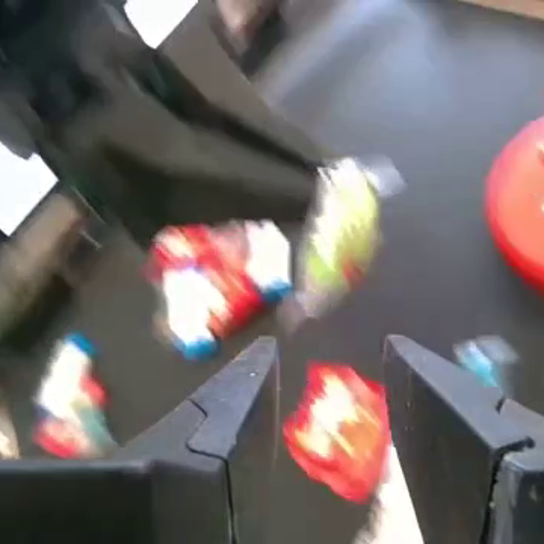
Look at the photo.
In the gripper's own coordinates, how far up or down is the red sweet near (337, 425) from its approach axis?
Down by 0.182m
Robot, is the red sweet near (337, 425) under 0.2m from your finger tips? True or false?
False
